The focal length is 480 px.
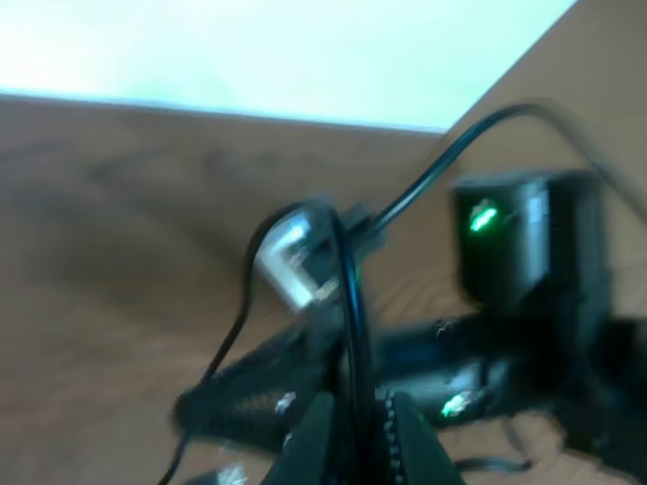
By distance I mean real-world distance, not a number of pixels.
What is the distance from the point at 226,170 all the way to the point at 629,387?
1.801 ft

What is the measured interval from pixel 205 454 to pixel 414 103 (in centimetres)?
66.8

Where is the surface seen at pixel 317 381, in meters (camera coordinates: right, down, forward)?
(-0.002, 0.065, 0.225)

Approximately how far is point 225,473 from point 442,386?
12.48 inches

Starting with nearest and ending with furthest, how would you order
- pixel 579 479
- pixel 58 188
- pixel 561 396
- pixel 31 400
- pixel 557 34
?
pixel 561 396
pixel 31 400
pixel 58 188
pixel 579 479
pixel 557 34

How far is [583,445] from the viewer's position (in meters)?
0.19

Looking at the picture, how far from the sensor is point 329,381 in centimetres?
22.7

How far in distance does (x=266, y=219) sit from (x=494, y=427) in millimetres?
435

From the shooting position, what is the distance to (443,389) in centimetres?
22.5

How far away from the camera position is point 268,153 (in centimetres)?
70.7

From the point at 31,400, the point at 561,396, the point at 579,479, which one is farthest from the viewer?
the point at 579,479

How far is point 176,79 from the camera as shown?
0.61 m

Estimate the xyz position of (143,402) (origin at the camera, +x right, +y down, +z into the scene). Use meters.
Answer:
(-0.165, 0.148, 0.458)

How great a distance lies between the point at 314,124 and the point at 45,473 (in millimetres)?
588

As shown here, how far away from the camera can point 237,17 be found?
566mm

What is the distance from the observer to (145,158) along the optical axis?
593 millimetres

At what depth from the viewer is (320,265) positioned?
0.21 meters

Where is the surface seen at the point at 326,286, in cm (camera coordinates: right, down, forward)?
(0.2, 1.9, 21.5)

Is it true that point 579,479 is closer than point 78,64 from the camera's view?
No

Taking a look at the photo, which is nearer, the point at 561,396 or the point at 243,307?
the point at 561,396

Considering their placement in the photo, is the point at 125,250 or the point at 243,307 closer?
the point at 125,250

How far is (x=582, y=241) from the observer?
0.640 feet

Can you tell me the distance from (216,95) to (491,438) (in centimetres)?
60.5
